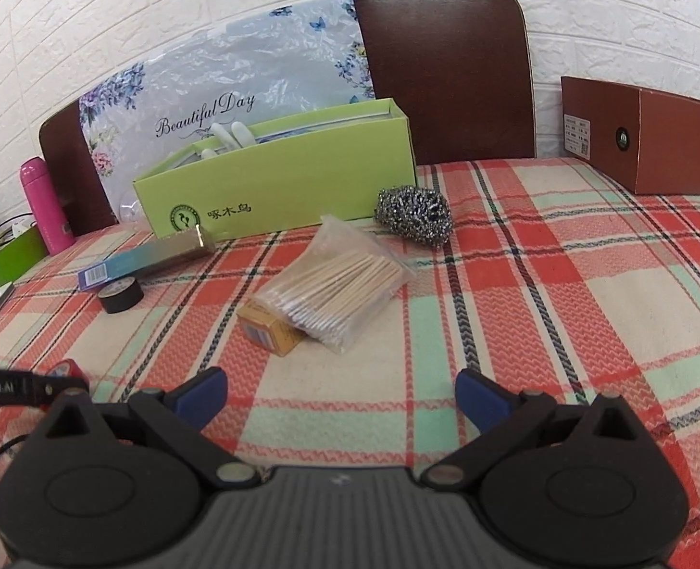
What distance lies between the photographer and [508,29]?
329 millimetres

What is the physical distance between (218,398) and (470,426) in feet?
0.34

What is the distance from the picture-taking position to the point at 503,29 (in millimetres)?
330

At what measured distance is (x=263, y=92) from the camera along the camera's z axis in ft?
1.35

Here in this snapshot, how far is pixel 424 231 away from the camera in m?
0.26

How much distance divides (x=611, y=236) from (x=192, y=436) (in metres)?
0.30

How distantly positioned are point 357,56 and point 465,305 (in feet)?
1.13

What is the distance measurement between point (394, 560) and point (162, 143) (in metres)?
0.57

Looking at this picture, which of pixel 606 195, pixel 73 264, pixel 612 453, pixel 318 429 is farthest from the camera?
pixel 73 264

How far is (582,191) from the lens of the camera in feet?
0.96

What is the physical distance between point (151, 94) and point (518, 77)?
513 mm

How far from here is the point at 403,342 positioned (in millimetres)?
193

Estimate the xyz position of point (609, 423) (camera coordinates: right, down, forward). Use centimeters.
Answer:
(6.9, 3.7, 7.0)

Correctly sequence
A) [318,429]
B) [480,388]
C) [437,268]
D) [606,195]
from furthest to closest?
[606,195] → [437,268] → [318,429] → [480,388]

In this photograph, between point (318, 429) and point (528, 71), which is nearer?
point (318, 429)

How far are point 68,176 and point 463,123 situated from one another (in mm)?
692

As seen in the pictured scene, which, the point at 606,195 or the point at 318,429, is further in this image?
the point at 606,195

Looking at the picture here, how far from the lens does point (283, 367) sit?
0.19 meters

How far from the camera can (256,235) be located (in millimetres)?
341

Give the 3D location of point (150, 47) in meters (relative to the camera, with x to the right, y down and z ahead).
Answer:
(-0.303, -0.364, 0.394)

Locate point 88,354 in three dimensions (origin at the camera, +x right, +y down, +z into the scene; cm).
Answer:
(-21.2, 5.7, 22.8)

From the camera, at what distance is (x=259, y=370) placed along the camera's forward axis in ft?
0.63

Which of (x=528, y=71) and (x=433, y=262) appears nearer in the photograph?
(x=433, y=262)
